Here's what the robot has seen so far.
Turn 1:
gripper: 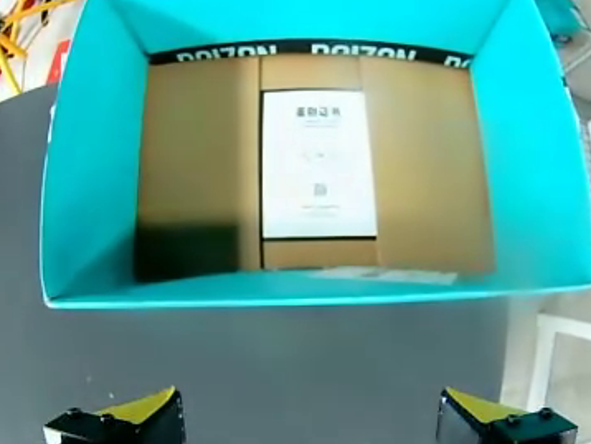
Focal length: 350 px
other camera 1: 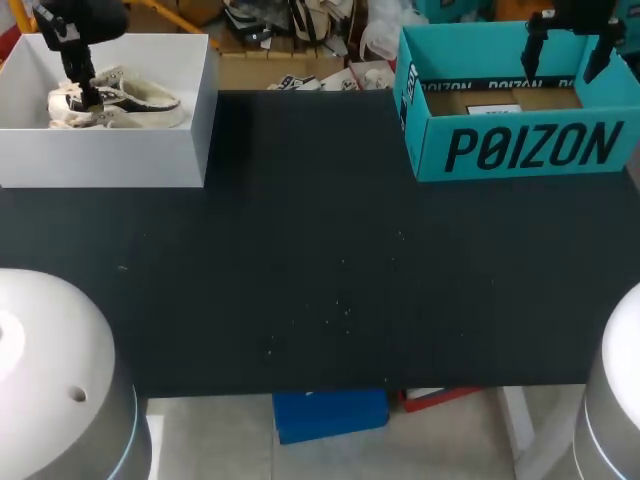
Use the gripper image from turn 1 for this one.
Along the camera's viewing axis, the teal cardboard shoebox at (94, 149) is 272 millimeters out.
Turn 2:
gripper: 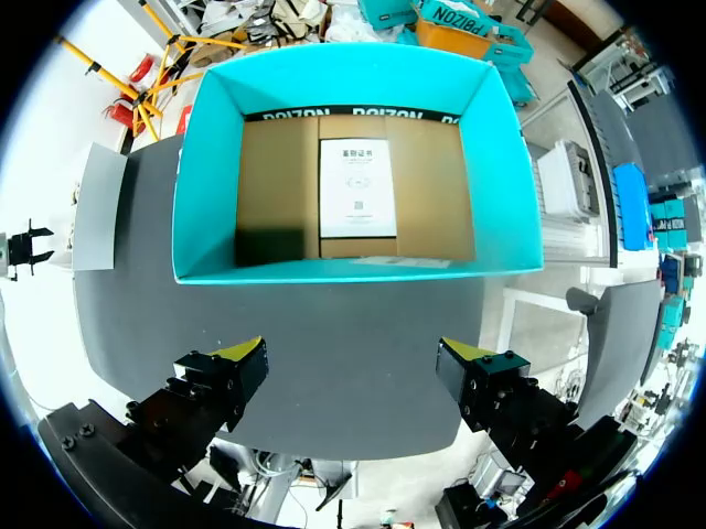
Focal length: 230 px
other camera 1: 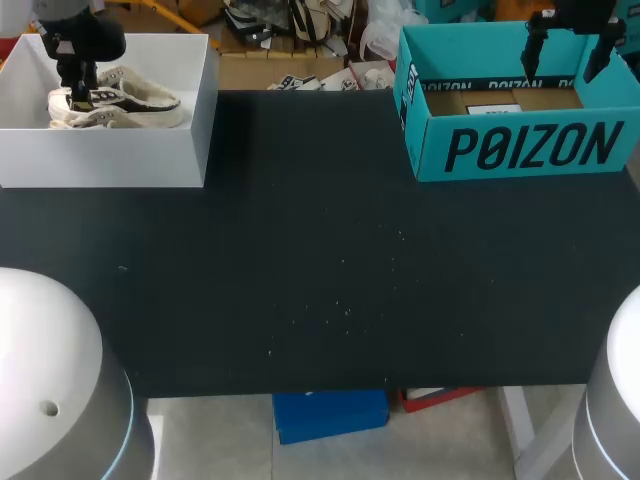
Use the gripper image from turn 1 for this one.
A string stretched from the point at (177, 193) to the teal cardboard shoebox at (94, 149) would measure 108 millimeters.
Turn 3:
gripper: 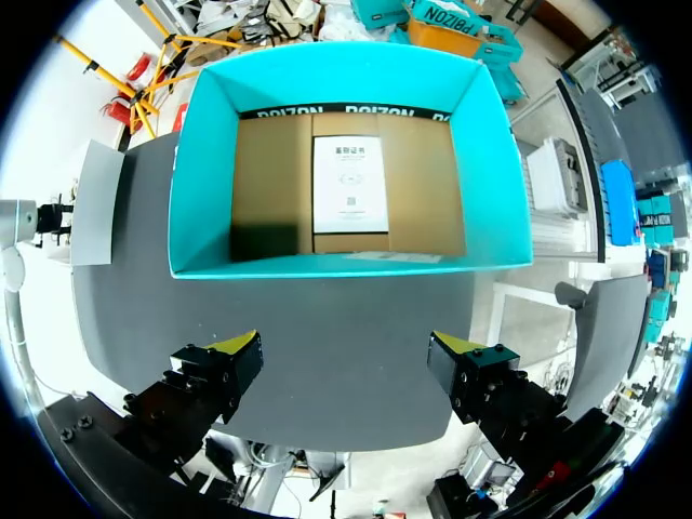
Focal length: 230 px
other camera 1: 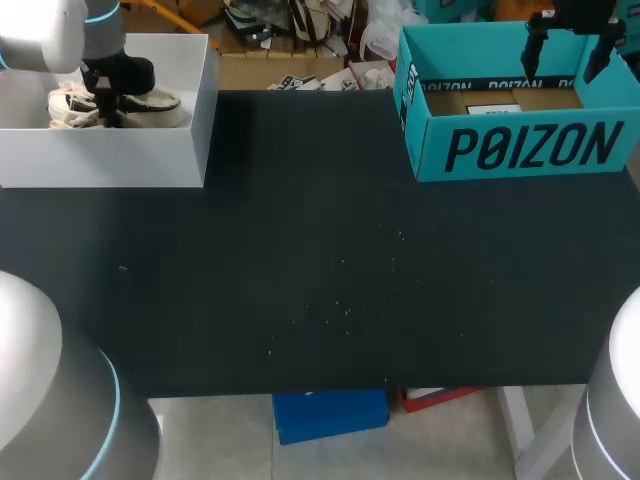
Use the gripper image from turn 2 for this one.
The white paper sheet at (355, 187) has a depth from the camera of 346 millimeters.
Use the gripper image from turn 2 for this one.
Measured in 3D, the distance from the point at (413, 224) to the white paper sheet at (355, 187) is 104 millimeters.
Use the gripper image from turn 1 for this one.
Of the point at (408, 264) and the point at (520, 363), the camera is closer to the point at (408, 264).
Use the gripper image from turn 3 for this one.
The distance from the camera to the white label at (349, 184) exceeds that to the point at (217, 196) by 54 millimeters.
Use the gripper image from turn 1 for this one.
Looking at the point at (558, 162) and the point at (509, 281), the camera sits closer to the point at (558, 162).
